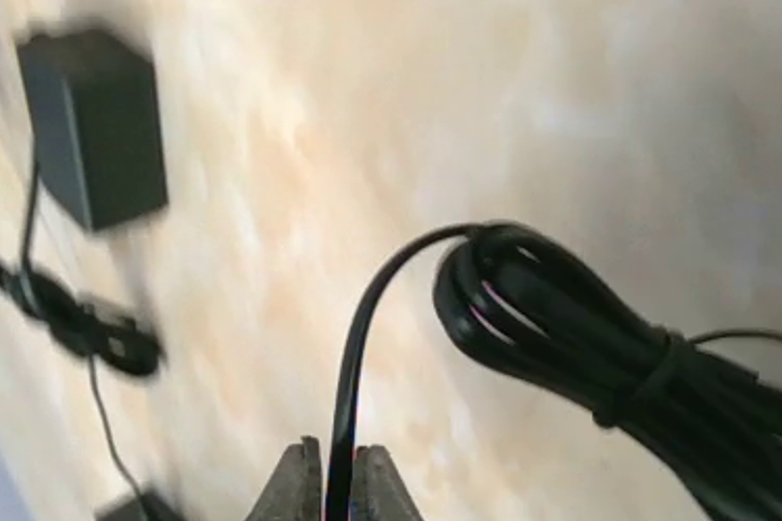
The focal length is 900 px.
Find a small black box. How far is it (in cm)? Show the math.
Location: (88, 76)
Endpoints: (80, 31), (113, 226)
Size in the image = √((113 - 80)² + (226 - 31)²) = 198 px
Actual size ≈ 5.3 cm
Distance = focal length × actual size / size in the image = 900 × 5.3 / 198 = 24.1 cm
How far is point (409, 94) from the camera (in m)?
0.163
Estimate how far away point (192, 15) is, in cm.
21.3
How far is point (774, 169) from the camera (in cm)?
11.3
